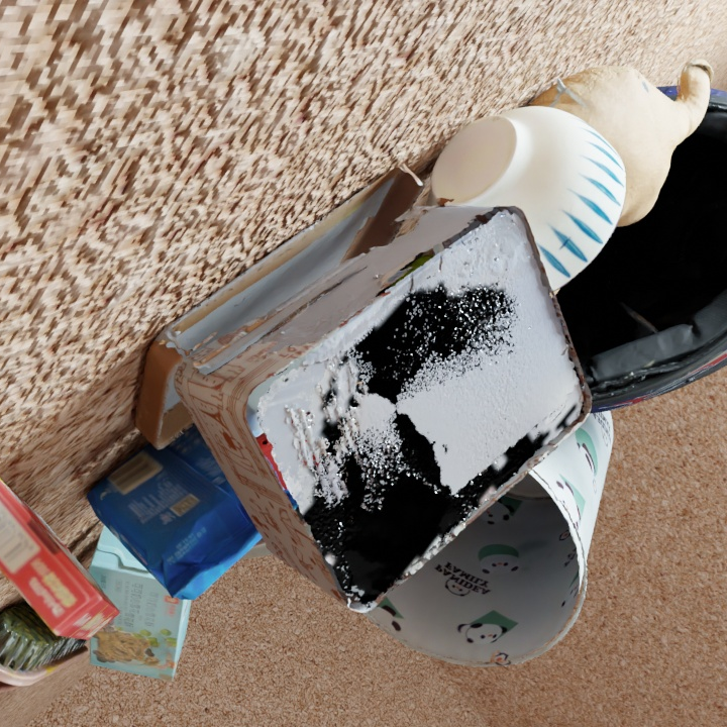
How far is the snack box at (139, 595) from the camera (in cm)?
75.6
